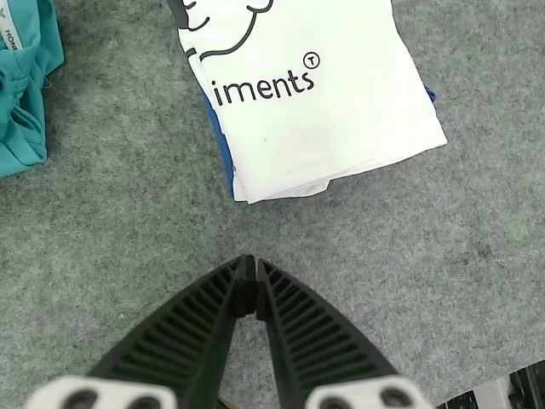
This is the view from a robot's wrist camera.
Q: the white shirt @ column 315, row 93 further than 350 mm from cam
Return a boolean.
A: False
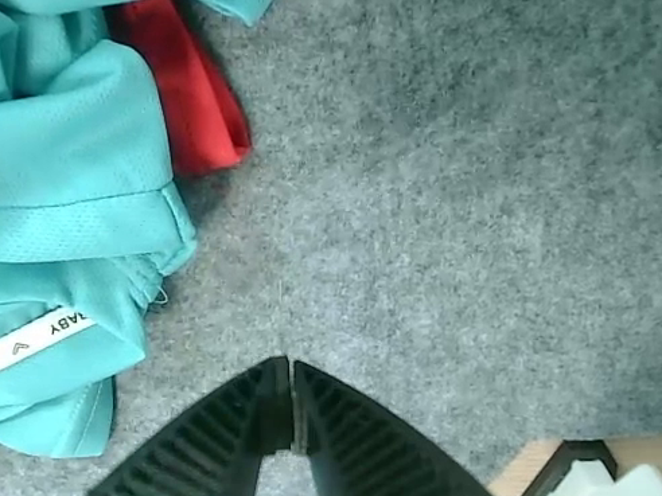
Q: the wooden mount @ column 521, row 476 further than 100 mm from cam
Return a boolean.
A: True
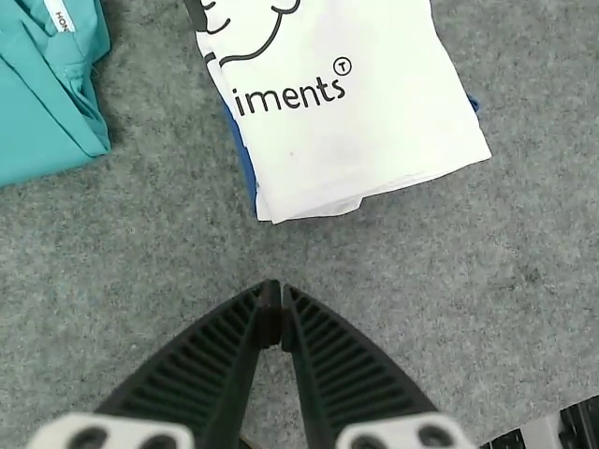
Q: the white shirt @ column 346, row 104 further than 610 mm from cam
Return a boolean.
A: False
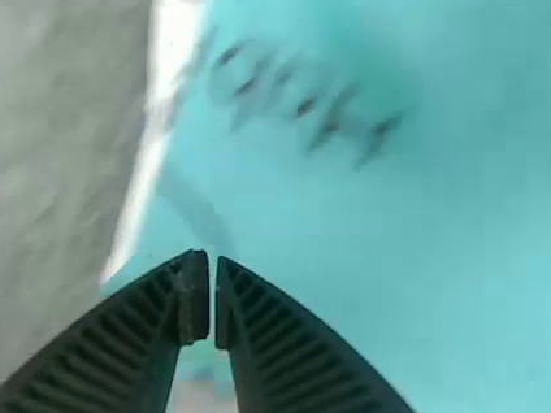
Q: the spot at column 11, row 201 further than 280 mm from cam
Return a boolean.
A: False
